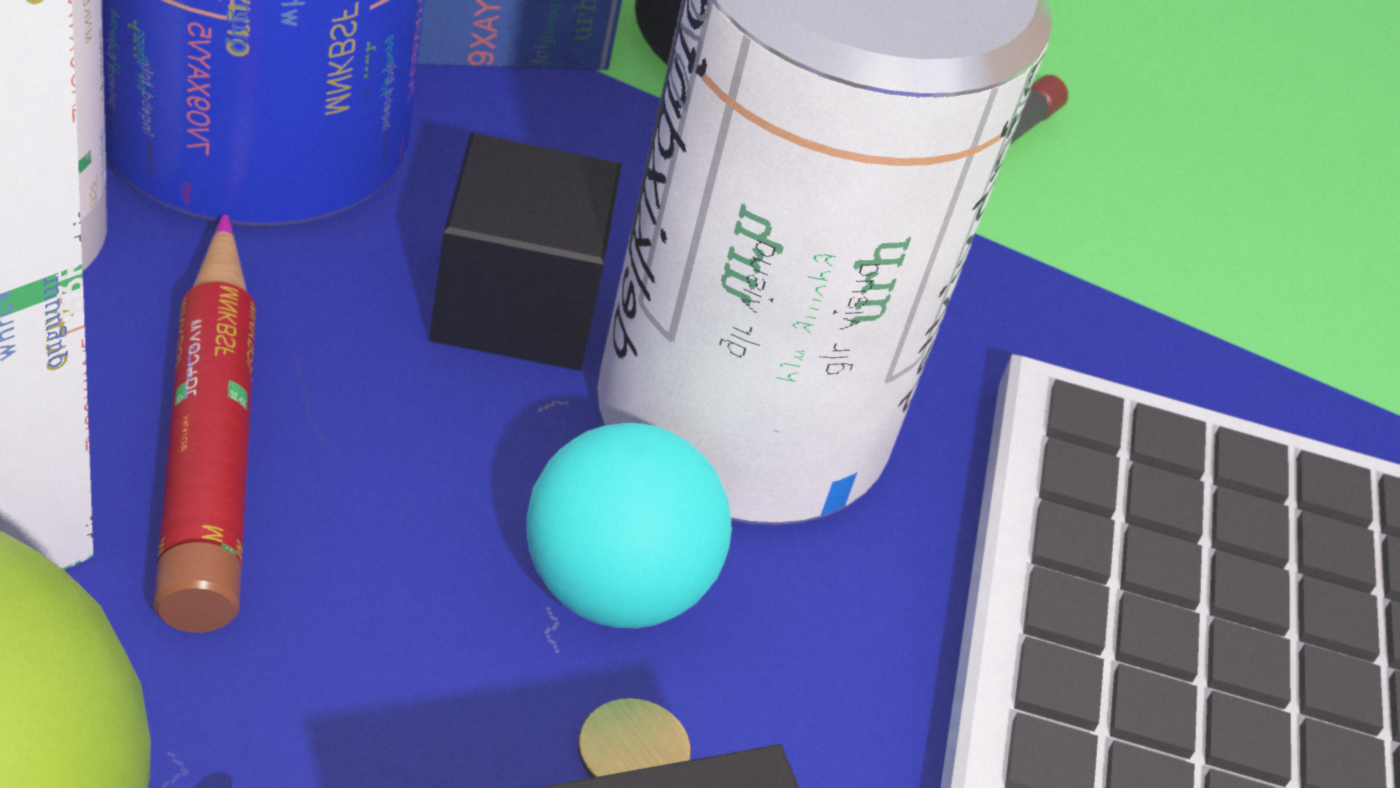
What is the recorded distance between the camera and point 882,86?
0.336 metres

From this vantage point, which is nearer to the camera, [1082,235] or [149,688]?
[149,688]

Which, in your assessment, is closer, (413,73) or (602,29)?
(413,73)

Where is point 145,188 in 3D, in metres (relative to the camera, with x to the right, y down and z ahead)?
(-0.125, -0.046, 0.449)

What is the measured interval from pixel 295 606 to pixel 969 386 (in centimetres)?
16.7

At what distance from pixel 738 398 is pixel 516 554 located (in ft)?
0.184

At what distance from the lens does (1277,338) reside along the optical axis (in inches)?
19.68

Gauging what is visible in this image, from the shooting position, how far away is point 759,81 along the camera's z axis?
34.4 centimetres

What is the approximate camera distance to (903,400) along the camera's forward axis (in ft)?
1.346

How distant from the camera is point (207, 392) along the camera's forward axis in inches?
15.66

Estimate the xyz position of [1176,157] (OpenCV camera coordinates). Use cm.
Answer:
(13.0, -6.5, 54.6)

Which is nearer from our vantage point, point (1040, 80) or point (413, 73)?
point (413, 73)

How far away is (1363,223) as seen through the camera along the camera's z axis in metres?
0.541

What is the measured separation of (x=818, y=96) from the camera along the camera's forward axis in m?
0.340

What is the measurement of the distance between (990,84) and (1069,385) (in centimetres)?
11.9

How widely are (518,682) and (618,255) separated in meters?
0.127

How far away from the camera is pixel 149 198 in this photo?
456 millimetres
